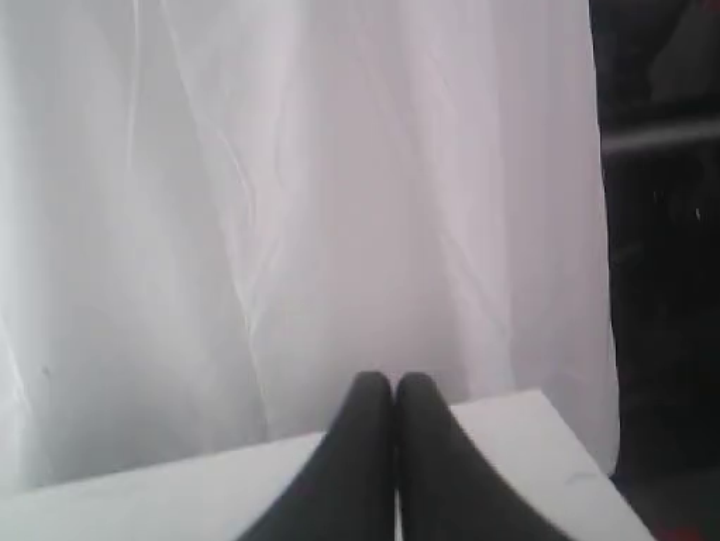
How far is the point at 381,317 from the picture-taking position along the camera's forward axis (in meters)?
0.75

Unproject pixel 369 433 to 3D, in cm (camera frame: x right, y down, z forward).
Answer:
(0.1, 2.2, 9.5)

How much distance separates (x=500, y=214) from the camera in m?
0.71

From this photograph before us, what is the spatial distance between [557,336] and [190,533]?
16.68 inches

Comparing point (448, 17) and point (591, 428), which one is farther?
point (591, 428)

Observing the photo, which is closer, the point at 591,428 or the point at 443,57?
the point at 443,57

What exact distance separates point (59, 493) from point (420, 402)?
73.5 cm

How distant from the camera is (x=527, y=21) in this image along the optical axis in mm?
651

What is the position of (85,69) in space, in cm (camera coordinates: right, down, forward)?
(-25.6, -18.8, 65.4)

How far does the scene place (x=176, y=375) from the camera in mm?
758

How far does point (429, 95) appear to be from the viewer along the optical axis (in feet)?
2.19

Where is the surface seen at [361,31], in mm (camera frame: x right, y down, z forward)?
(1, -225, 647)

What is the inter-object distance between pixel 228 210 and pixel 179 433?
259mm

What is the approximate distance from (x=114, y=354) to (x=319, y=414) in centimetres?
22.7

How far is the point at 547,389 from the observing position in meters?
0.79

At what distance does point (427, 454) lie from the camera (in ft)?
0.29

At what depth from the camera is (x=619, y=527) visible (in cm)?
56.9

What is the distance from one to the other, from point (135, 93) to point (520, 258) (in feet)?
1.38

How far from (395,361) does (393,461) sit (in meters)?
0.68

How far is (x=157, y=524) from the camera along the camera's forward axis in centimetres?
66.4
